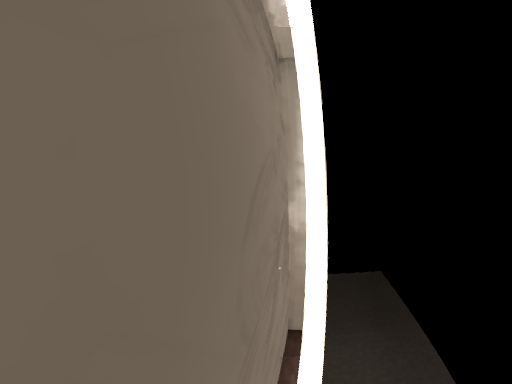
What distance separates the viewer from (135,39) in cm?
15.9

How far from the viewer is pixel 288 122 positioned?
5.957 ft

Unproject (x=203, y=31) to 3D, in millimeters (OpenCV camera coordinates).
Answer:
(-98, -300, 307)

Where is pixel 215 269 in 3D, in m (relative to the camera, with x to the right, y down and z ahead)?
(-0.073, 0.139, 0.357)

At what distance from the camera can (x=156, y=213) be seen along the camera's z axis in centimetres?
21.5

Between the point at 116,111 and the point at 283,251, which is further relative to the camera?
the point at 283,251

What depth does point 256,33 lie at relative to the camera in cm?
78.4

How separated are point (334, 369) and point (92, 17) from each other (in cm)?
218.6

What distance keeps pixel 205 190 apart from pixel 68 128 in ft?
0.79

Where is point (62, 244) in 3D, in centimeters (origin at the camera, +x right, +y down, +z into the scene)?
(-13.7, 3.7, 10.2)

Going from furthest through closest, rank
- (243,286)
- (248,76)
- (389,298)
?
(389,298)
(248,76)
(243,286)

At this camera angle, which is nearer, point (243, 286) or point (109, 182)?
point (109, 182)

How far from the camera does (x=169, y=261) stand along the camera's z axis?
9.09 inches

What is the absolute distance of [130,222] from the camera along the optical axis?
0.17 m

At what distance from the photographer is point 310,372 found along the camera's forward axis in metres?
0.03

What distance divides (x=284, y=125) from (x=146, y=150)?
5.766 feet

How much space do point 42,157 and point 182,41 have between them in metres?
0.26

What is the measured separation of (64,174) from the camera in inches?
4.21

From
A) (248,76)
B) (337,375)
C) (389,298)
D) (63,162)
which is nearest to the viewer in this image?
(63,162)

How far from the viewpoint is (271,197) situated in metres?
0.97

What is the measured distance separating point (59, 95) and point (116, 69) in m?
0.07

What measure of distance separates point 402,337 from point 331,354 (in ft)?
2.57
